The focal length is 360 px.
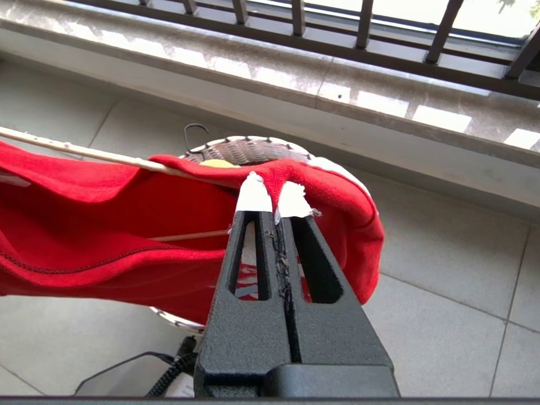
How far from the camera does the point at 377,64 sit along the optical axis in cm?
72.4

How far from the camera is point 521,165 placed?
0.73 meters

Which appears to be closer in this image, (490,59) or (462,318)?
(490,59)

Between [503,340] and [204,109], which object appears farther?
[204,109]

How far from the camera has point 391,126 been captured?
744 mm

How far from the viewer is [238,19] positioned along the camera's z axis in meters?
0.77

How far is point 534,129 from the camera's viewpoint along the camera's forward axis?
0.68 meters

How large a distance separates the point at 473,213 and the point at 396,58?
439mm

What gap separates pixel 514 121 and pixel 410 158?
206 millimetres

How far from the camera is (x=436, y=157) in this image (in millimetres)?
803

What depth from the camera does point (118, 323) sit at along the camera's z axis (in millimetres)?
918

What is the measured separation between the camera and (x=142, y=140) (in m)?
1.10

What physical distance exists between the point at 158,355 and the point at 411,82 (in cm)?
71.1

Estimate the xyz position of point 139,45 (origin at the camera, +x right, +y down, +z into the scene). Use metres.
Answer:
(-0.322, -0.388, 0.872)

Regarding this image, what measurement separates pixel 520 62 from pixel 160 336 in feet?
3.04

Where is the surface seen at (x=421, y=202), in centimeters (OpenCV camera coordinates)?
(37.3, -0.1, 93.6)
